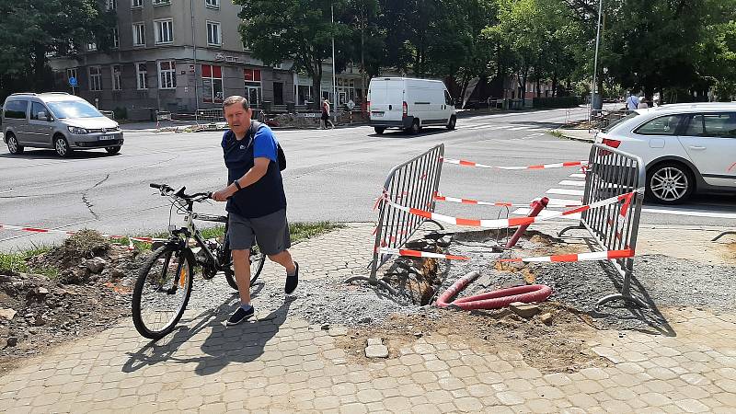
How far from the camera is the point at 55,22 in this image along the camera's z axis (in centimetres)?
4341

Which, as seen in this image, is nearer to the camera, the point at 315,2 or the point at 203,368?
the point at 203,368

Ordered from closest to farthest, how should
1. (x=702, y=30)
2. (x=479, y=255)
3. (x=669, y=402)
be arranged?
1. (x=669, y=402)
2. (x=479, y=255)
3. (x=702, y=30)

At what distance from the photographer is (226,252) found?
506 centimetres

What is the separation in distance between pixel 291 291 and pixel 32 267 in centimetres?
267

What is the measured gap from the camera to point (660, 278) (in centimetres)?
539

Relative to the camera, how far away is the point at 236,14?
1908 inches

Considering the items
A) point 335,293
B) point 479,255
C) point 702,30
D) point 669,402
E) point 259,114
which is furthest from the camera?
point 259,114

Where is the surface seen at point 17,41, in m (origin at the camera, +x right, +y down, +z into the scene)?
(-24.29, -11.46, 40.78)

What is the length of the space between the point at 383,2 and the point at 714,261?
4510 centimetres

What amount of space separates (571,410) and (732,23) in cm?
3856

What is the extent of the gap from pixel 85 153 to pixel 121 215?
11.6m

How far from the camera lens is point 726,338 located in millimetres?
4172

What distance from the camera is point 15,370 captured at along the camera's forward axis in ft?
13.0

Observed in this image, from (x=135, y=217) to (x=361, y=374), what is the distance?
20.9 ft

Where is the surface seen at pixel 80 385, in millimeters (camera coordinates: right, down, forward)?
(-1814, 1123, 3709)

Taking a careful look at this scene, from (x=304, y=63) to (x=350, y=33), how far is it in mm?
4577

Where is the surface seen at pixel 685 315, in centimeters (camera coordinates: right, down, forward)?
(250, 85, 462)

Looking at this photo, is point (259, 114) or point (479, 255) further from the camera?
point (259, 114)

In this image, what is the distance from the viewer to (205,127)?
1316 inches

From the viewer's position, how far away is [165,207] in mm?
9703

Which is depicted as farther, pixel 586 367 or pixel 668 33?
pixel 668 33

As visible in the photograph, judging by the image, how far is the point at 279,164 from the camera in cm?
479
